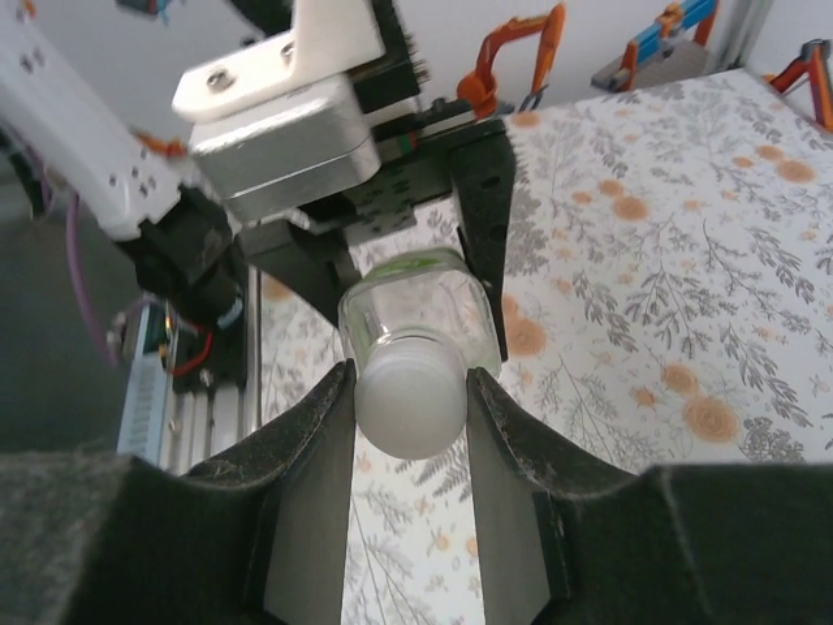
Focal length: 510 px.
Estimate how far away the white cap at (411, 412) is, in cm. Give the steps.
Physical size ≈ 3.5 cm
Endpoints: (411, 337), (411, 458)
Apparent size = 458 − 337 = 121 px
Distance from the camera = focal length × physical size ÷ apparent size = 510 × 3.5 ÷ 121 = 14.8 cm
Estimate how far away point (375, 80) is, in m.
0.12
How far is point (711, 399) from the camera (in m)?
0.43
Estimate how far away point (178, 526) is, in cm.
4.4
